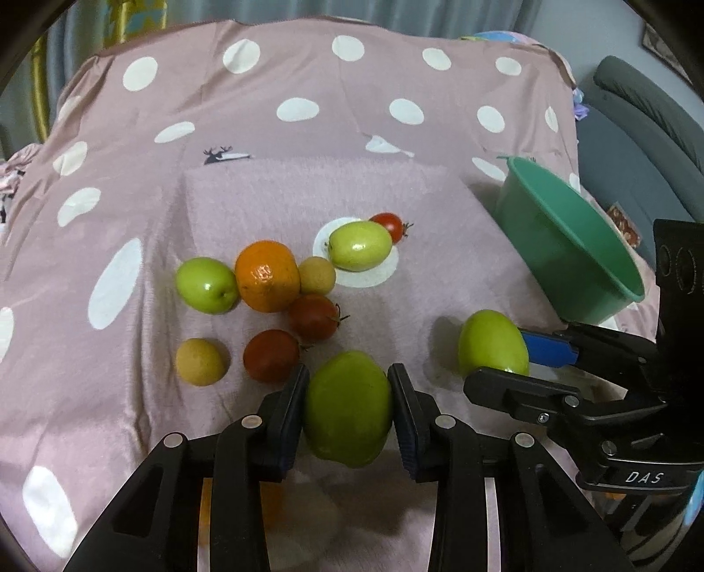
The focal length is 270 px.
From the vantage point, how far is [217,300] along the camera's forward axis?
0.476ft

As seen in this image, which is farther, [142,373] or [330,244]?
[330,244]

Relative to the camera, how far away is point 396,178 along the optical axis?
0.248m

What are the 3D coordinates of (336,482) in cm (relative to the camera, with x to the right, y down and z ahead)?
(-0.7, 9.4, 11.7)

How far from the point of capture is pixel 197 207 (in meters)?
0.189

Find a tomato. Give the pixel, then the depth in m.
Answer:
(388,227), 0.203 m

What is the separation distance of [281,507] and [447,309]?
16.3cm

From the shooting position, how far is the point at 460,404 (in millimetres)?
150

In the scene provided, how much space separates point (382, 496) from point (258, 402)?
0.274ft

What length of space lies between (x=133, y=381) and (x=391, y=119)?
0.498 meters

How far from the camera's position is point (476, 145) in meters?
0.412

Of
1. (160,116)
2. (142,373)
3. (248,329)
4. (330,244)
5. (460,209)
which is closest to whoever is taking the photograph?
(142,373)

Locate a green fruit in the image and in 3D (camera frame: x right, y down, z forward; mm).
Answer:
[349,409], at (0, 38, 88)

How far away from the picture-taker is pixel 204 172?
19.8 centimetres

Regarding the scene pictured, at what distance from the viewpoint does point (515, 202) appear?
19.2 cm

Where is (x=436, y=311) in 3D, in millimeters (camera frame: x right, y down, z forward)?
(62, 8, 184)

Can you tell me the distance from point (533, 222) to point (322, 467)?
22.5 centimetres

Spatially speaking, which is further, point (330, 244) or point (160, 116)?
point (160, 116)

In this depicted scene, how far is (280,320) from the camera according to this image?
0.165m
